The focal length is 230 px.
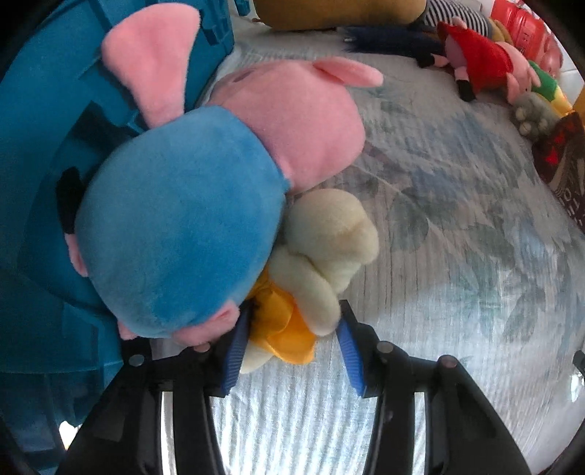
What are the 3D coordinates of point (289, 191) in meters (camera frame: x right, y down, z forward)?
(-0.001, -0.027, 0.109)

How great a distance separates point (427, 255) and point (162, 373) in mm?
154

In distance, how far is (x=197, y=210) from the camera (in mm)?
71

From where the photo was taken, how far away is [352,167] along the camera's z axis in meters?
0.152

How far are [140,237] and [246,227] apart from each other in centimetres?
4.0

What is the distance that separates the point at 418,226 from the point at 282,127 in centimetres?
10.6

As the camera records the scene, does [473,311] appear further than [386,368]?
Yes

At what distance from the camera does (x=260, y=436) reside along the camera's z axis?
104 mm

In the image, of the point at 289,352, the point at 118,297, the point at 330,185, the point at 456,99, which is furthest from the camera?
the point at 456,99

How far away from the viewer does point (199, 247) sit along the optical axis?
0.238 ft

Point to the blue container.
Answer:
[40, 154]

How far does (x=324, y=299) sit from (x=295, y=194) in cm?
5.4

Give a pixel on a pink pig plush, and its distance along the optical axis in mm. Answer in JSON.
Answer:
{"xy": [205, 205], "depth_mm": 73}

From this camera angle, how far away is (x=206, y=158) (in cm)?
7.3

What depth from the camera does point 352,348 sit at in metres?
0.081

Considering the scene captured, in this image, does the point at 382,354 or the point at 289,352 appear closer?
the point at 382,354

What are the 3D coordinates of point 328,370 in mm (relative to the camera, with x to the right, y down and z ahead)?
(21, 71, 114)

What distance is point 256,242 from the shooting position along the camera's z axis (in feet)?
0.290

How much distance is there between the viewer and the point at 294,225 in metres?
0.104
